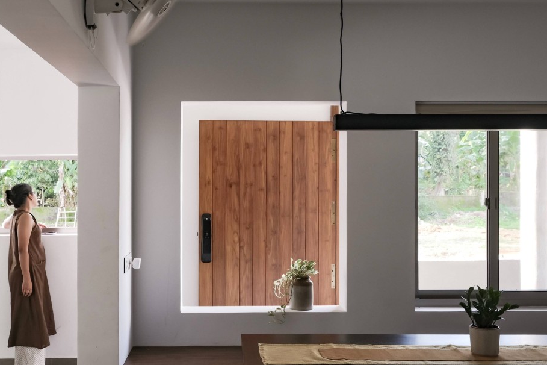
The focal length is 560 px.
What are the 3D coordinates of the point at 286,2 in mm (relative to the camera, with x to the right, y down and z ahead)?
(84, -1165, 3629)

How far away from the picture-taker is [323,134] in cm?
419

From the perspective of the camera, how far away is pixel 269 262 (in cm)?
412

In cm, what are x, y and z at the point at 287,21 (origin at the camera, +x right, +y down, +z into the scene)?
(9, -105, 368)

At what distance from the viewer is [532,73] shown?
376 cm

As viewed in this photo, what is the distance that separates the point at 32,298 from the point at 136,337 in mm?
1019

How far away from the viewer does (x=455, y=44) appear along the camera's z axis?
3740mm

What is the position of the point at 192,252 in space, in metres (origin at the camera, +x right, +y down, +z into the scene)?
(-0.63, 0.55, 4.31)

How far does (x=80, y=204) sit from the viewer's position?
10.0 ft

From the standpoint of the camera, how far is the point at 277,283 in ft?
12.7

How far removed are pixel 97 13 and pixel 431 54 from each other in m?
2.27

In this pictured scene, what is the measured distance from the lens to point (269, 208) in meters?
4.14

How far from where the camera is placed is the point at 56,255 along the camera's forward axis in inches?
171

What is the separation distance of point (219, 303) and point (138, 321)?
2.35 feet

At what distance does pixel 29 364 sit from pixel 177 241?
1.68 metres

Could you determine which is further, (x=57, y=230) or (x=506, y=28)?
(x=57, y=230)

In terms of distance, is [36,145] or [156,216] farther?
[36,145]

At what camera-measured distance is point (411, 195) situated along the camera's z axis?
3702 mm

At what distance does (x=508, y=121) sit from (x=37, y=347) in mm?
3485

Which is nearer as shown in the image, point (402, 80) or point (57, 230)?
point (402, 80)

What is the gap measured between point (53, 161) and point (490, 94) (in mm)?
3304
